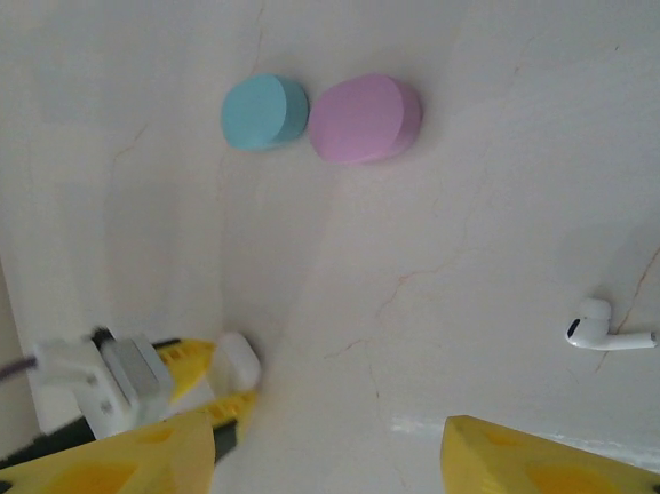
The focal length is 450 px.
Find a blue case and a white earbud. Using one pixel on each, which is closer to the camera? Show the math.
Blue case: at (265, 111), depth: about 26.2 cm
White earbud: at (605, 329), depth: about 18.6 cm
Depths: 18.6 < 26.2
Closer to the camera: white earbud
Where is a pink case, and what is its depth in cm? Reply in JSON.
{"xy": [365, 117], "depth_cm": 22.1}
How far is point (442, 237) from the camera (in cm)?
23.4
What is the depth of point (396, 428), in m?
0.272
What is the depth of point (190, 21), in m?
0.328
